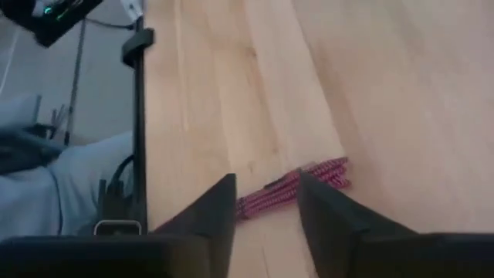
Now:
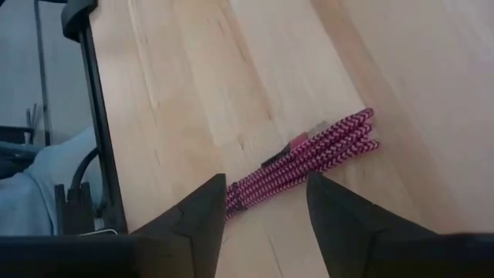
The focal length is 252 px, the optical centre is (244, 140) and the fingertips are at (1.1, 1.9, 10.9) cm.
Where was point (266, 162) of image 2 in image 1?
[268, 185]
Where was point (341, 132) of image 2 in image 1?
[322, 170]
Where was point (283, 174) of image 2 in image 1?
[279, 195]
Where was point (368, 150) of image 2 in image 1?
[340, 186]
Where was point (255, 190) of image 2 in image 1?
[256, 204]
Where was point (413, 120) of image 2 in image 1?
[376, 170]
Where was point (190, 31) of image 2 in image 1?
[224, 77]
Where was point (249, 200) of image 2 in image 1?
[251, 212]
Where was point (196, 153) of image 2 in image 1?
[213, 170]
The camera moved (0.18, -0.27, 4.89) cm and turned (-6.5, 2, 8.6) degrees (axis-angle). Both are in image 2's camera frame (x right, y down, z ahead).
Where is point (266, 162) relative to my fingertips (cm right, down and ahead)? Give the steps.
Match in image 1: (268, 185)
Lens distortion: small
Without the rotation = (268, 185) rotated by (6.5, -2, -8.6) degrees = (263, 153)
Shift in y = 153 - 162 = -9 px, too small to triangulate
Depth by eye: about 13.6 cm
Right of the camera = (x - centre x) * depth / focal length = (266 - 244) * 13.6 / 252 = 1.2 cm
Down from the camera = (y - centre y) * depth / focal length = (162 - 140) * 13.6 / 252 = 1.2 cm
Offset = (right, down, depth) - fingertips = (1.2, 1.2, 13.6) - (1.1, 1.9, 10.9) = (0.1, -0.7, 2.7) cm
Between the fingers? no
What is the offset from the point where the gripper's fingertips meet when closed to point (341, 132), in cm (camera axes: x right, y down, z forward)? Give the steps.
Match in image 1: (322, 170)
Lens distortion: small
Without the rotation = (322, 170) rotated by (6.5, -2, -8.6) degrees = (314, 130)
Shift in x = 314 - 341 = -27 px
Pixels from centre = 314 - 244 = 70 px
Depth = (focal length * move right - pixels from centre * move ahead) / shift = (252 * 0.18 - 70 * 4.89) / (-27) = (45.36 - 342.3) / (-27) = -296.94 / (-27) = 11.0 cm
Right of the camera = (x - centre x) * depth / focal length = (341 - 244) * 11.0 / 252 = 4.2 cm
Down from the camera = (y - centre y) * depth / focal length = (132 - 140) * 11.0 / 252 = -0.3 cm
Offset = (right, down, depth) - fingertips = (4.2, -0.3, 11.0) - (1.1, 1.9, 10.9) = (3.1, -2.2, 0.1) cm
Between the fingers? no
